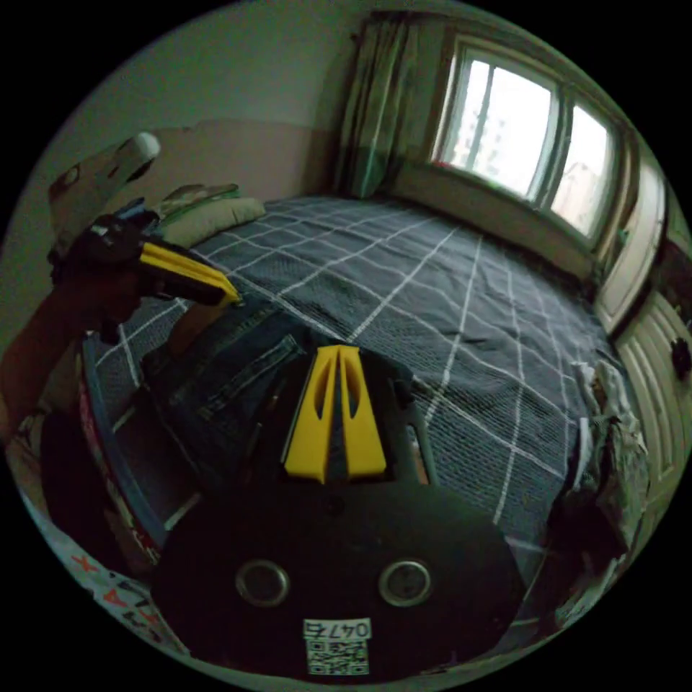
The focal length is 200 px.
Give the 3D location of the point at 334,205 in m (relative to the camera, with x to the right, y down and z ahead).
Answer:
(-0.115, -1.155, 1.365)

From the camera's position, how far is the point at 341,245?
858mm

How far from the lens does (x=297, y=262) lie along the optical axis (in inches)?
28.29

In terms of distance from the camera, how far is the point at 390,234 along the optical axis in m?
1.050

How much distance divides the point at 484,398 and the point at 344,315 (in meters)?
0.436

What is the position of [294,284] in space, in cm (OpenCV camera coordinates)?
(-17.8, -22.0, 62.4)

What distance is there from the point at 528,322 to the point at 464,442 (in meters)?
0.769

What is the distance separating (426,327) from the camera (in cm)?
58.6

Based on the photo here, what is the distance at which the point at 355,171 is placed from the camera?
4.921ft

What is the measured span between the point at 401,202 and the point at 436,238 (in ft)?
3.197

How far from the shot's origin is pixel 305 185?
5.189ft

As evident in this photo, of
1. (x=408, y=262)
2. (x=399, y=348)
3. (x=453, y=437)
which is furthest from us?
(x=408, y=262)

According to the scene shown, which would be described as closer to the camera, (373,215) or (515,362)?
(515,362)

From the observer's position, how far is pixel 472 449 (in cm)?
36.1

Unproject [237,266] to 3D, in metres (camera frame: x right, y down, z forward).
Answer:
(-0.429, -0.329, 0.672)

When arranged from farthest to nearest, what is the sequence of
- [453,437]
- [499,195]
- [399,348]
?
[499,195] > [399,348] > [453,437]

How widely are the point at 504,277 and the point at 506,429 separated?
108.0 centimetres

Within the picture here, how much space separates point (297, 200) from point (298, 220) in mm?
674

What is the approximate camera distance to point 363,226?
1081mm

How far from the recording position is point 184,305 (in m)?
0.502

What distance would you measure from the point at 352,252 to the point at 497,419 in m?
0.812

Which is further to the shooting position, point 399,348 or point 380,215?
point 380,215

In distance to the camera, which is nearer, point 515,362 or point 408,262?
point 515,362
